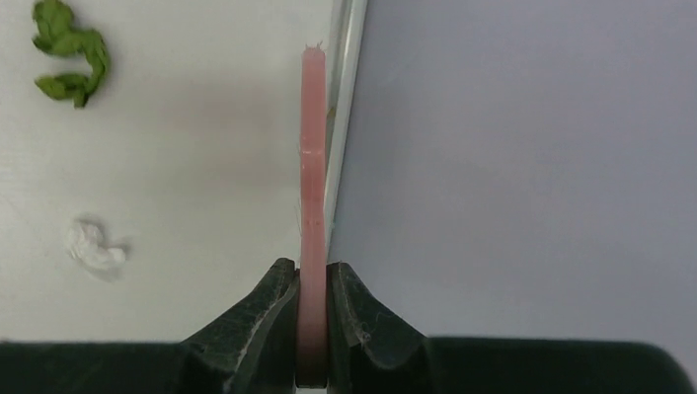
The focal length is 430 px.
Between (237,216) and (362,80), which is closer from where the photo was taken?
(237,216)

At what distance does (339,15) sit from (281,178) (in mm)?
124

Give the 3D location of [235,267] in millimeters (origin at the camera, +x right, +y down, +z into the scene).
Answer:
(-87, 54, 322)

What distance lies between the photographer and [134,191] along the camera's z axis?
0.266m

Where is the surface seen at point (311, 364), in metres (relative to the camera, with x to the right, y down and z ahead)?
(-0.010, 0.047, 0.118)

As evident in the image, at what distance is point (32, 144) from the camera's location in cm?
22.9

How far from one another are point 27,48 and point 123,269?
14.2 centimetres

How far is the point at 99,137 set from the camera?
246mm

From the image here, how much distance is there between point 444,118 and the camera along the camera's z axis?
11.68 inches

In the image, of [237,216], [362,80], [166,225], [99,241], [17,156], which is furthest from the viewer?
[362,80]

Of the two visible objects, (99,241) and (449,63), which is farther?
(449,63)

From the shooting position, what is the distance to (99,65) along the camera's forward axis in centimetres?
22.7

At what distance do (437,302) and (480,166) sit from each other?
10.3cm

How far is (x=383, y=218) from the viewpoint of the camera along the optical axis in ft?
1.145

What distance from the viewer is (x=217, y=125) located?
0.927 feet

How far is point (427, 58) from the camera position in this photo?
1.006ft

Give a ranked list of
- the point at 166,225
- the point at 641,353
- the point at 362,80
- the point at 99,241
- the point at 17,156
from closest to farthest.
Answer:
the point at 641,353, the point at 17,156, the point at 99,241, the point at 166,225, the point at 362,80

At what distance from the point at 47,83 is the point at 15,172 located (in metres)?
0.054

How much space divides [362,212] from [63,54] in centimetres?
23.5

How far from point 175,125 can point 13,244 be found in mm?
118

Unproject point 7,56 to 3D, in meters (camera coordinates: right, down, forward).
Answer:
(-0.178, -0.073, 0.212)

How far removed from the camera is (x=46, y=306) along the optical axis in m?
0.257

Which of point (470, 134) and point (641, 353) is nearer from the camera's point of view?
point (641, 353)
